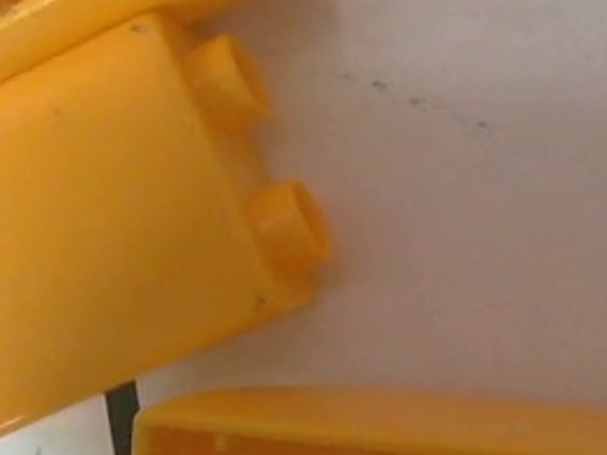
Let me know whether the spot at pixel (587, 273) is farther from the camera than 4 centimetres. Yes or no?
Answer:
yes
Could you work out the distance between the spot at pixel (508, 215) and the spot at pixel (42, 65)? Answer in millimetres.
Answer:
About 49 millimetres, straight-line.
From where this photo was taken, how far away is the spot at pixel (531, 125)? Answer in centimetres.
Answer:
The spot at pixel (531, 125) sits about 9.6 centimetres away.
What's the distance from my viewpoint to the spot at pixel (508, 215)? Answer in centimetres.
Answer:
Its depth is about 9.6 centimetres.
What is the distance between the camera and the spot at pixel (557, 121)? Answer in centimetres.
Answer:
About 9.5 centimetres.
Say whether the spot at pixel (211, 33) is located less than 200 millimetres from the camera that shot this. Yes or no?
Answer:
yes
